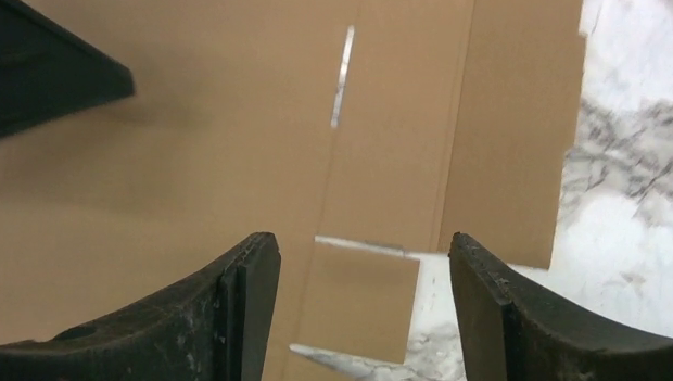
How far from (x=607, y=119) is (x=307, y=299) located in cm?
20.1

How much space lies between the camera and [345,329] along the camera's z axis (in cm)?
25.2

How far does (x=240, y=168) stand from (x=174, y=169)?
3.5 centimetres

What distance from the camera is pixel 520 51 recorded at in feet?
0.874

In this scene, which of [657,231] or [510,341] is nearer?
[510,341]

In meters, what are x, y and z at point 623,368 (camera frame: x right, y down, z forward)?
(0.027, 0.017, 0.042)

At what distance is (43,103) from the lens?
7.22 inches

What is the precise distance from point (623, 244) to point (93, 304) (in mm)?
291

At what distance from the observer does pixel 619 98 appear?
0.264m

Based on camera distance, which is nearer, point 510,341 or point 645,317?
point 510,341

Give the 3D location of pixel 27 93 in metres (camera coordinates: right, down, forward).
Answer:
(-0.111, -0.035, 0.178)

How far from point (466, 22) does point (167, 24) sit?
17.0cm

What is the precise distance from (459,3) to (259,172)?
0.497 ft

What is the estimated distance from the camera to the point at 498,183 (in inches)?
10.20

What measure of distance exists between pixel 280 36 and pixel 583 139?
7.27 inches

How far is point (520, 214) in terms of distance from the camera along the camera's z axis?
0.257 meters

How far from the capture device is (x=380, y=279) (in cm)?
25.4

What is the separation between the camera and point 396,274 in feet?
0.835

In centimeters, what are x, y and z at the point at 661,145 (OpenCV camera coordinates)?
(19.3, -2.6, 26.2)

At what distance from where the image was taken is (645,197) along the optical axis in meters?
0.259

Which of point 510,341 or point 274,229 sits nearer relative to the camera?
point 510,341
